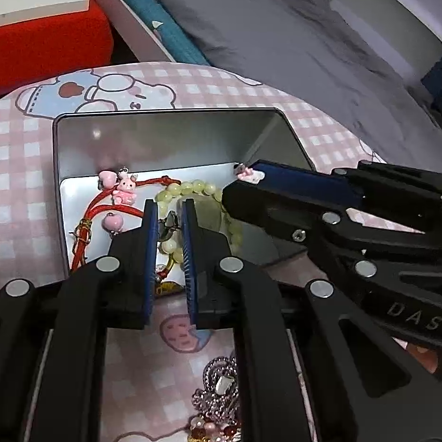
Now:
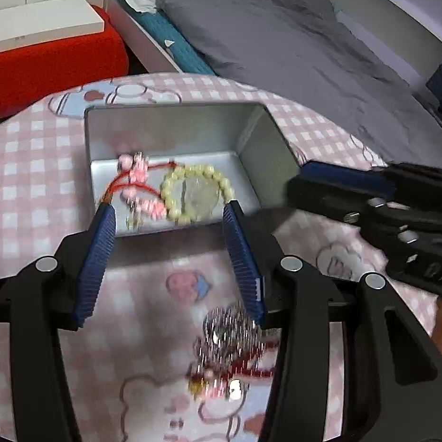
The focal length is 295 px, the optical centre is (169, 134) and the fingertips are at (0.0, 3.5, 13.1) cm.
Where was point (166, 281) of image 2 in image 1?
[161, 326]
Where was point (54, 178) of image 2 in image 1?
[21, 198]
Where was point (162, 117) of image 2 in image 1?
[154, 125]
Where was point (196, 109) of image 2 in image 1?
[198, 115]
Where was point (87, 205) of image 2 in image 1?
[56, 236]
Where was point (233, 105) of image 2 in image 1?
[243, 111]
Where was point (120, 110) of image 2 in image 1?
[101, 117]
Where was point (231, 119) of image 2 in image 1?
[239, 126]
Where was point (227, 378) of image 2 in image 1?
[231, 430]
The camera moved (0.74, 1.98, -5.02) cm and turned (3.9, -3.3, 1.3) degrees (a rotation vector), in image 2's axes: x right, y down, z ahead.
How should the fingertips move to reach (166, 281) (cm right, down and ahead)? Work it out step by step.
In image 1: (161, 326)
Lens distortion: too large to triangulate
Depth ≈ 18.6 cm
Right of the camera ≈ -0.2 cm
Down from the camera ≈ 10.2 cm
From the fingertips = (right, down, depth) − fingertips = (-0.2, 10.2, 18.6) − (0.0, 3.5, 13.1) = (-0.2, 6.7, 5.5) cm
Is that point where the fingertips would close? no
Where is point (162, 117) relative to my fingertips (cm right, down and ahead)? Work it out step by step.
In image 1: (154, 125)
Lens distortion: small
Without the rotation = (154, 125) rotated by (-3.9, 3.3, -1.3) degrees = (171, 145)
Parallax in y = 145 − 117 = 28 px
Pixels from centre = 145 − 134 = 11 px
Depth = (focal length × move down − pixels from centre × move ahead) / parallax = (295 × 1.98 − 11 × (-5.02)) / 28 = (584.1 − (-55.22)) / 28 = 639.32 / 28 = 22.8 cm
Right of the camera = (x − centre x) × depth / focal length = (162 − 169) × 22.8 / 295 = -0.5 cm
Down from the camera = (y − centre y) × depth / focal length = (117 − 134) × 22.8 / 295 = -1.3 cm
From the fingertips = (right, down, depth) − fingertips = (-0.5, -1.3, 22.8) − (0.0, 3.5, 13.1) = (-0.5, -4.8, 9.7) cm
Is that point where the fingertips would close? no
